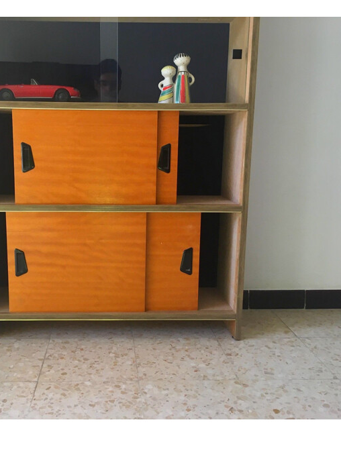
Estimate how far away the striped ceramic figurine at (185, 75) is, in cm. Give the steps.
Edges: (183, 53), (183, 103)
Physical span ~ 23.0 cm
Span in pixels = 103 - 53 = 50 px
Focal length ~ 430 px
Depth = focal length * physical span / span in pixels = 430 * 23.0 / 50 = 197.8 cm
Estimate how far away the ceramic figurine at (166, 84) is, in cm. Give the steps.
Edges: (168, 65), (164, 103)
Physical span ~ 17.4 cm
Span in pixels = sqrt((168 - 164)**2 + (103 - 65)**2) = 38 px
Depth = focal length * physical span / span in pixels = 430 * 17.4 / 38 = 196.9 cm
